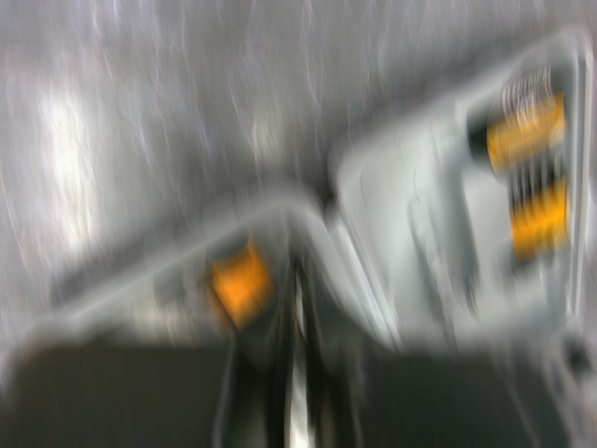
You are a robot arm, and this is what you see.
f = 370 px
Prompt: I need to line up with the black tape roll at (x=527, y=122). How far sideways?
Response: 4.1 inches to the right.

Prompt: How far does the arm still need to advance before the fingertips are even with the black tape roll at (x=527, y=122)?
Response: 2.4 inches.

